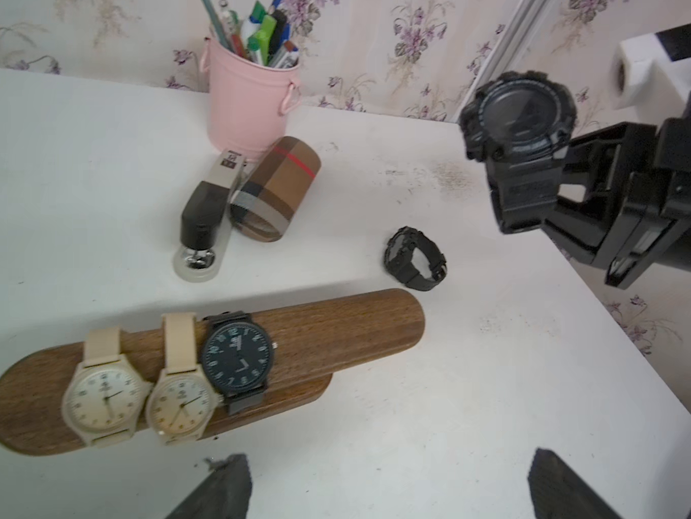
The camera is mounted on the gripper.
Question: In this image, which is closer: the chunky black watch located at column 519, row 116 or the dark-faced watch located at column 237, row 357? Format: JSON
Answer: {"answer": "chunky black watch"}

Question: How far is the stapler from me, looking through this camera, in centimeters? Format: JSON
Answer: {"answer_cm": 28.4}

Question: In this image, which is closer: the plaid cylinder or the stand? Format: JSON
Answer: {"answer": "stand"}

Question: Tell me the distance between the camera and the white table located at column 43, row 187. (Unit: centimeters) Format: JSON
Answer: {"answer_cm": 30.8}

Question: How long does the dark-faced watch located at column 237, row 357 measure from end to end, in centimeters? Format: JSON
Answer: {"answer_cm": 5.4}

